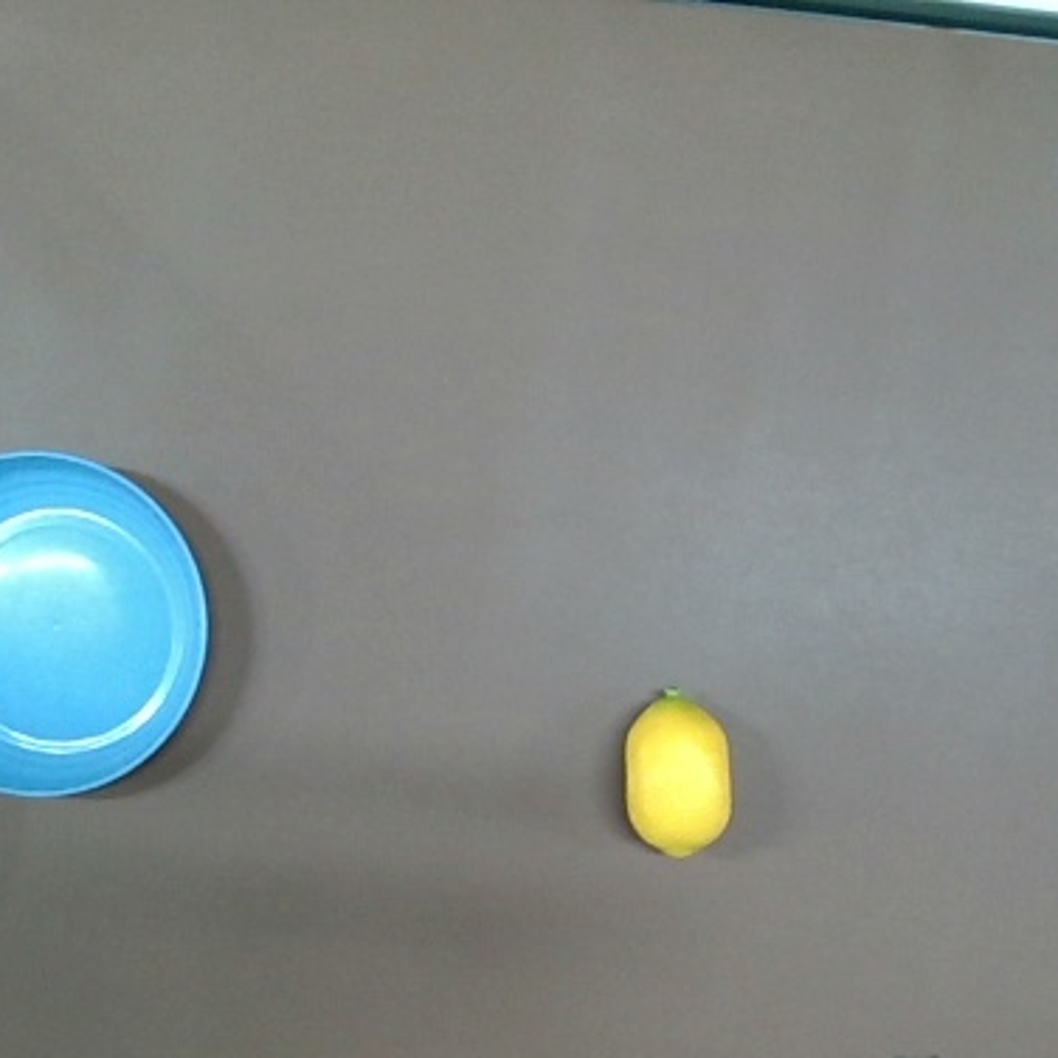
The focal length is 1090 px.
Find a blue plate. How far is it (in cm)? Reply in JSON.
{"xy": [35, 617], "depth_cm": 63.5}
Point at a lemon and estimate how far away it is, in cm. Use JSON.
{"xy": [679, 772], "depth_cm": 58.2}
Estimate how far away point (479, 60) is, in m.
0.629
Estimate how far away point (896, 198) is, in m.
0.628
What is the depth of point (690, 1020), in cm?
64.5
